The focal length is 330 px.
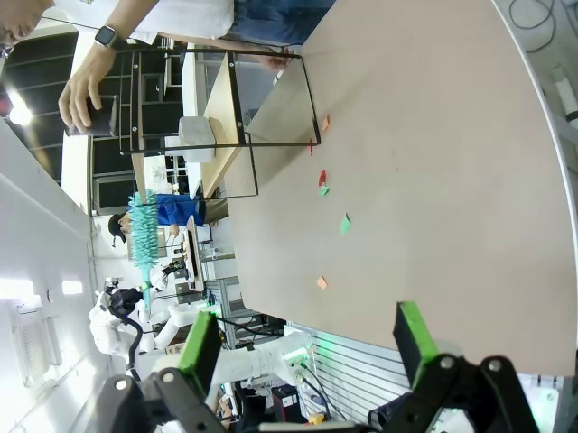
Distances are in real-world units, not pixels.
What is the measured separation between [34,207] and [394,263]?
3.791 metres

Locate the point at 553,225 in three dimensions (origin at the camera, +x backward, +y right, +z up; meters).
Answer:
(-0.230, 0.245, -0.002)

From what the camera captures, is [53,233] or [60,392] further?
[53,233]

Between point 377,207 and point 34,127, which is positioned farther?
point 34,127

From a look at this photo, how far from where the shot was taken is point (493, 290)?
30.0cm

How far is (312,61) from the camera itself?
596 millimetres

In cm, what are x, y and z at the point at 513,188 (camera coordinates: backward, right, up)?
(-26.8, 22.3, 3.5)

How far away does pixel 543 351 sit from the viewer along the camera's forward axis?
0.780 ft

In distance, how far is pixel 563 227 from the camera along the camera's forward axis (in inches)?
8.67

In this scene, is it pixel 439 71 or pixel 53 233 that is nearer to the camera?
pixel 439 71

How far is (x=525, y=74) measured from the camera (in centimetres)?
23.0

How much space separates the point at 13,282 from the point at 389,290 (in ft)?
10.055

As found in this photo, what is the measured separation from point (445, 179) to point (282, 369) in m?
0.912

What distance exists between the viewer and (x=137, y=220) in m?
1.031

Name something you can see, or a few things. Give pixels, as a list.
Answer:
- shelf (244, 117)

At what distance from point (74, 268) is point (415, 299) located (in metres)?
4.831

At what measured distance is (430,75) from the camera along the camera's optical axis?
343mm

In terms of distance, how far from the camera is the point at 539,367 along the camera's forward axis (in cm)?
23.9
